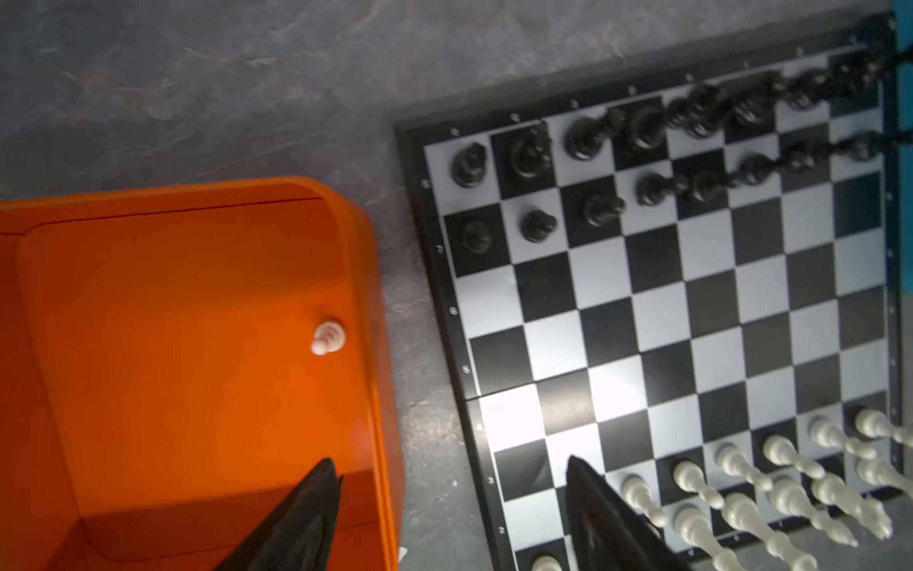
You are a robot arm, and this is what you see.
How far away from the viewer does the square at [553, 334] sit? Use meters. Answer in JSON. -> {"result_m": 0.18}
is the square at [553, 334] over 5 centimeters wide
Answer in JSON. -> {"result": false}
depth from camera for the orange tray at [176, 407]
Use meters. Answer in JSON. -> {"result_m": 0.18}
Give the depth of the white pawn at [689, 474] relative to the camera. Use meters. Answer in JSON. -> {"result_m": 0.19}
